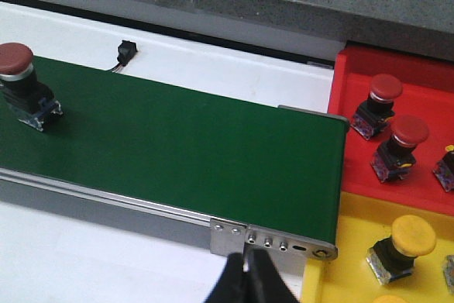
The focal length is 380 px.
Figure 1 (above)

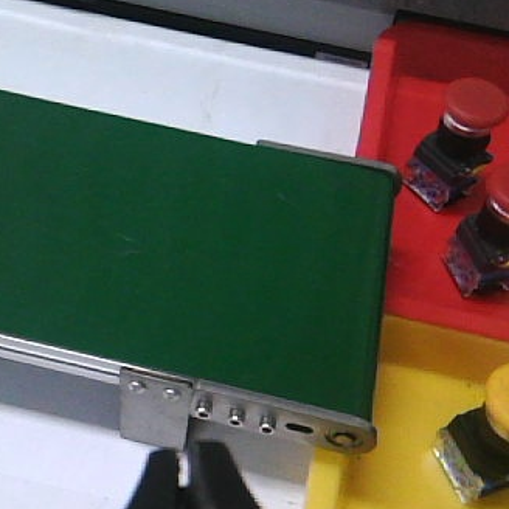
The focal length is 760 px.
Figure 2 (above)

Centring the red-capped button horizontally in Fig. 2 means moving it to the left.
